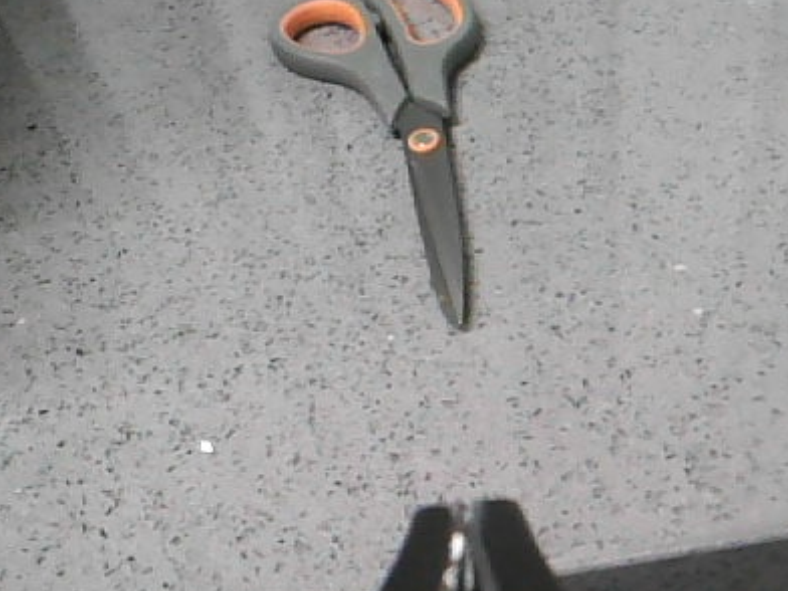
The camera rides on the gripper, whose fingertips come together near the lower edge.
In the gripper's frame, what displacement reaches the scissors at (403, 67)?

0.020 metres to the left, 0.026 metres up, 0.275 metres forward.

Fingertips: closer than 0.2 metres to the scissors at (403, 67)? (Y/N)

N.

